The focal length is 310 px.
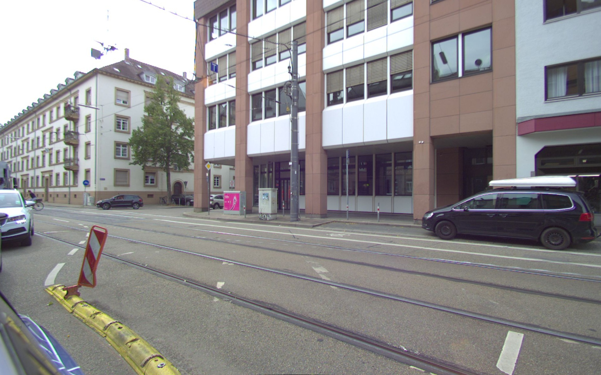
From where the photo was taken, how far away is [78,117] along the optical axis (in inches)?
1553

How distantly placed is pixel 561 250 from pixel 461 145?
793cm

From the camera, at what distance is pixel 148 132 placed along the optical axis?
115 feet

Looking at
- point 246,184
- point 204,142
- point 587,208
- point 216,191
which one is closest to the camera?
point 587,208

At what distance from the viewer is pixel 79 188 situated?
128ft

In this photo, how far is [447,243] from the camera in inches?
378

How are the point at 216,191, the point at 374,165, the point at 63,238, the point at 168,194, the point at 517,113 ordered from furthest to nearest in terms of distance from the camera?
1. the point at 216,191
2. the point at 168,194
3. the point at 374,165
4. the point at 517,113
5. the point at 63,238

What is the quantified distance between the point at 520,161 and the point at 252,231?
1049 centimetres

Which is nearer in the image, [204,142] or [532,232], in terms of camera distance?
[532,232]

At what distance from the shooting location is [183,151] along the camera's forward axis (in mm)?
35579

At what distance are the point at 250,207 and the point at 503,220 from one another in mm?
14758

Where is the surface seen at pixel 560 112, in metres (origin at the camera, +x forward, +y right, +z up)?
(10.34, 8.75, 2.37)

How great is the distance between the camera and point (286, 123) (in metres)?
18.6

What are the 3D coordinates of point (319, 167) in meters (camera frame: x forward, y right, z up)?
(16.88, 1.28, 1.01)

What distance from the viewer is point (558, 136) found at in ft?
35.2

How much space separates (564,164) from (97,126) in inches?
1629

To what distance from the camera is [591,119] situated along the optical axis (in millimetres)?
9868

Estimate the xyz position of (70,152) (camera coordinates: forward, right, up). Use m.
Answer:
(41.45, -29.89, 4.42)

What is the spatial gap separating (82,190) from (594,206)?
45.7 meters

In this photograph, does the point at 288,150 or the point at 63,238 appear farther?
the point at 288,150

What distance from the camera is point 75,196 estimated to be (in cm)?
3994

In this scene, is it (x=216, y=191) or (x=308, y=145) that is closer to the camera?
(x=308, y=145)

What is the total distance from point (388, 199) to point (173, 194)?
33.2m
